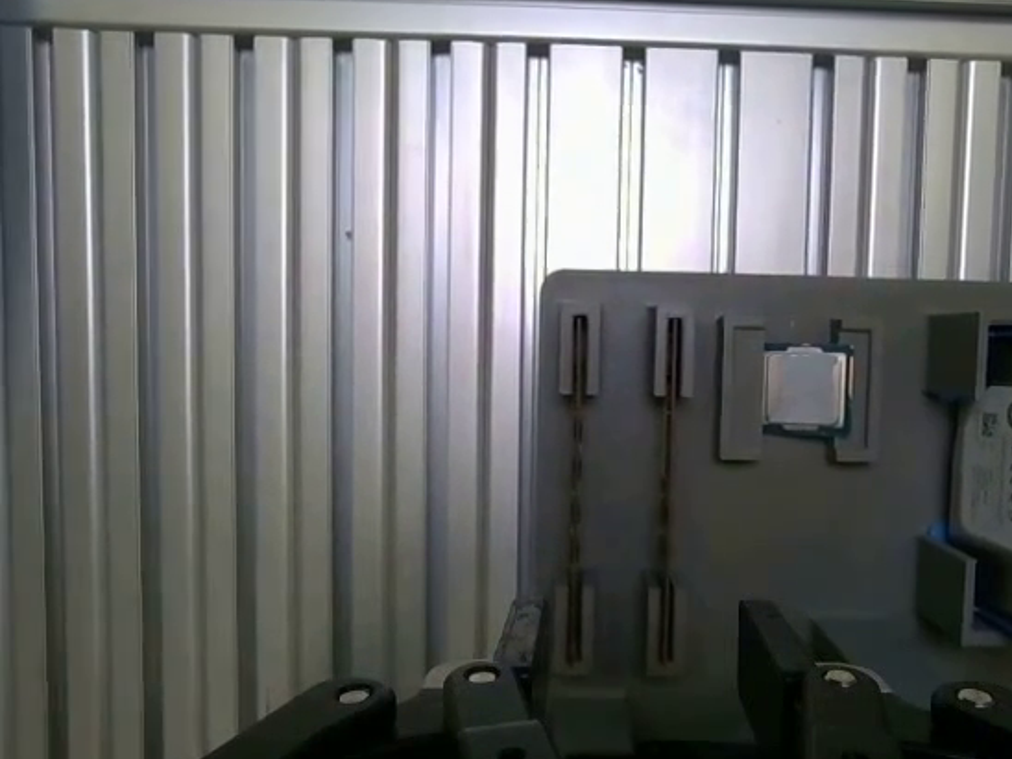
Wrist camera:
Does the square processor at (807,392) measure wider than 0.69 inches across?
yes
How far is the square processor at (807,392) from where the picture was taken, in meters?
0.291
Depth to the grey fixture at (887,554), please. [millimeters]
304
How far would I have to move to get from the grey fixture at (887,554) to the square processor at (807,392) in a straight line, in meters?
0.079
